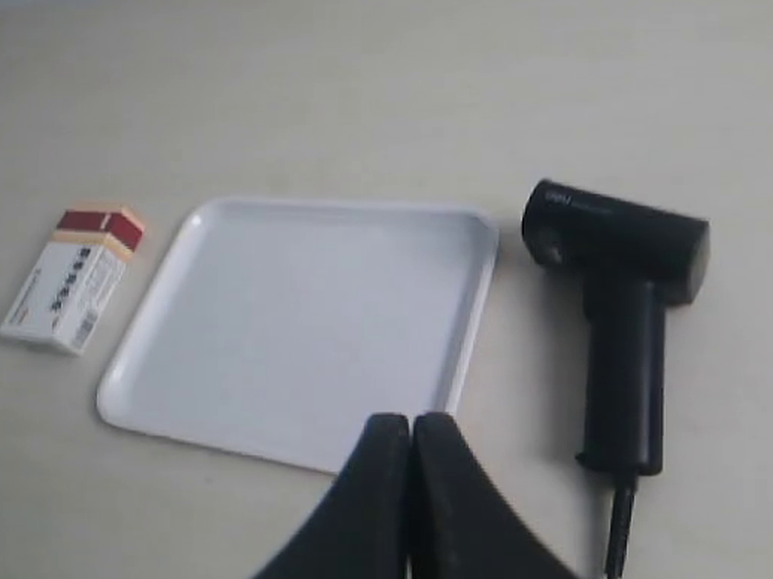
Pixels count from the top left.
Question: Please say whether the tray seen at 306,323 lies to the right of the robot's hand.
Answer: Nope

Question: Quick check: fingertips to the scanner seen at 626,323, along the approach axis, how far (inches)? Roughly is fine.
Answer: 10 in

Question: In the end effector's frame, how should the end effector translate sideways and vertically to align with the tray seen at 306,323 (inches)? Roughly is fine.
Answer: 3 in left, 5 in down

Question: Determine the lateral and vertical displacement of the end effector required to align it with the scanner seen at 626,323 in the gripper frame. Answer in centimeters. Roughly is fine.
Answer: 11 cm right, 9 cm down

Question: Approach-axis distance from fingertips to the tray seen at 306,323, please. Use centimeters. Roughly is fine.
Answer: 36 cm

